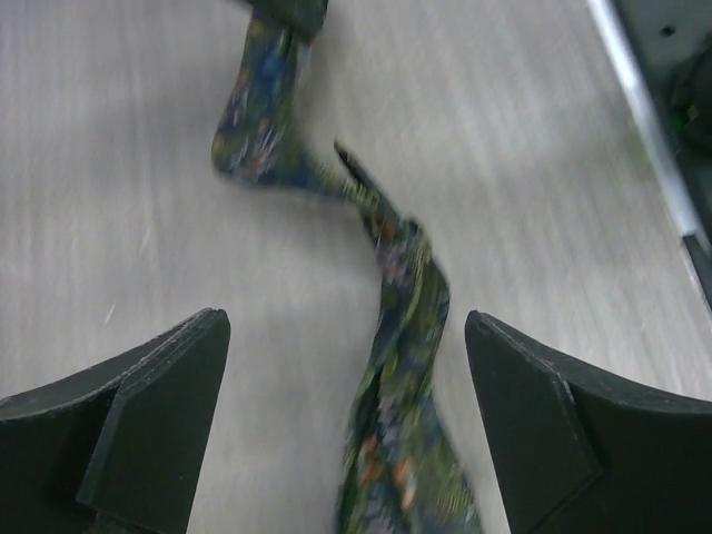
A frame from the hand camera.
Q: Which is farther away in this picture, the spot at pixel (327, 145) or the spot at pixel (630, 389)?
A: the spot at pixel (327, 145)
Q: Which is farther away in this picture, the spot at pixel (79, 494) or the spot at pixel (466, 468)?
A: the spot at pixel (466, 468)
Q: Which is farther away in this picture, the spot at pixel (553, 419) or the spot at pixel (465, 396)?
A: the spot at pixel (465, 396)
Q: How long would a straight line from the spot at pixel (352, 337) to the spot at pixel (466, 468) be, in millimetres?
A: It's about 85 millimetres.
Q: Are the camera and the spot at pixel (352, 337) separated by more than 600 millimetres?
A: no
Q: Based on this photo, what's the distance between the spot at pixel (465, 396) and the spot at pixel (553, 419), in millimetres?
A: Approximately 136 millimetres.
